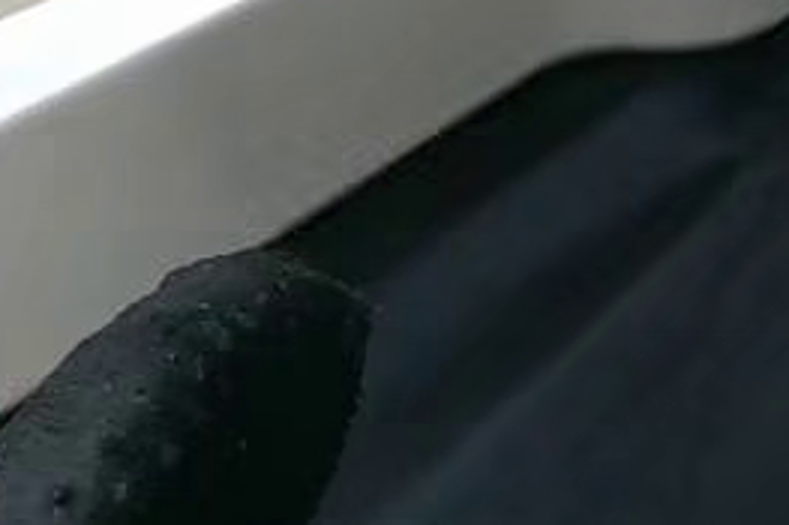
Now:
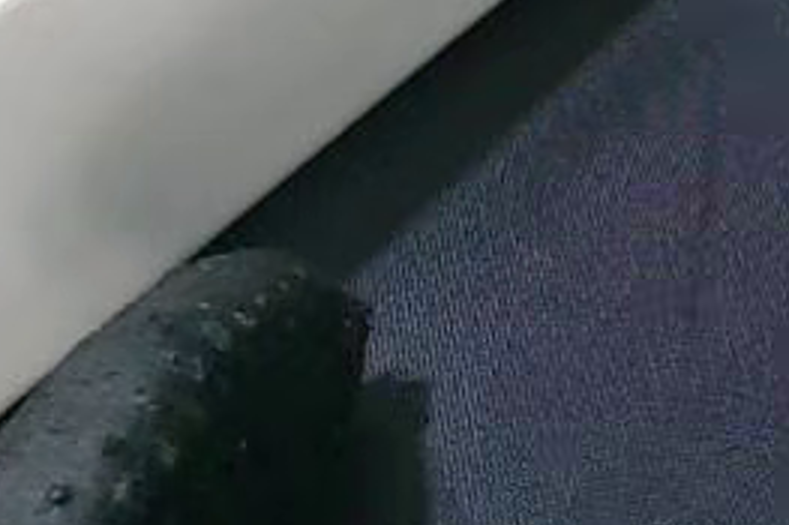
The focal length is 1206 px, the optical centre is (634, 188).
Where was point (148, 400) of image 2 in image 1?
on the gripper
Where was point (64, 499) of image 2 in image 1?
on the gripper
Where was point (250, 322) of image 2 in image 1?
on the gripper
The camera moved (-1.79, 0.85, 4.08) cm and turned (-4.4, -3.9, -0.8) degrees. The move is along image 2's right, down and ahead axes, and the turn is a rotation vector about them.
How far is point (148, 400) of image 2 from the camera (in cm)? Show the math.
Same point in image 1: it moves with the camera, so can't triangulate
Estimated depth ≈ 6.9 cm
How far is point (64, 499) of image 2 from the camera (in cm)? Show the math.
Same point in image 1: it moves with the camera, so can't triangulate
Estimated depth ≈ 6.2 cm
